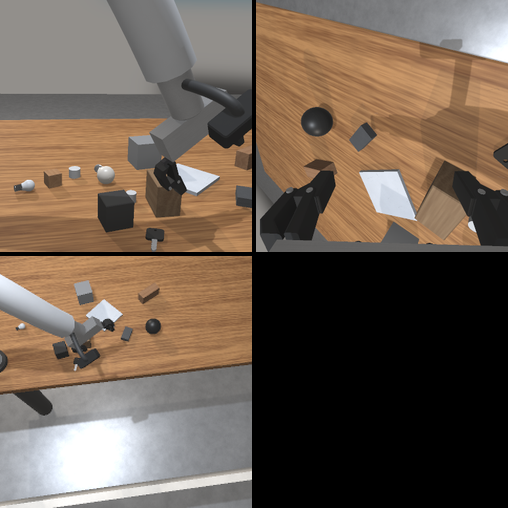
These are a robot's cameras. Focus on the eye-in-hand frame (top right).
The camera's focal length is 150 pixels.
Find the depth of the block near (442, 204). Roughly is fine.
0.16 meters, roughly.
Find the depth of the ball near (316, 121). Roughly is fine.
0.27 meters, roughly.
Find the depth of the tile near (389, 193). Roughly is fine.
0.28 meters, roughly.
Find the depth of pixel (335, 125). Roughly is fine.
0.31 meters, roughly.
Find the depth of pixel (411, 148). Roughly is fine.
0.23 meters, roughly.
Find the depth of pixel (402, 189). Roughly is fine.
0.26 meters, roughly.
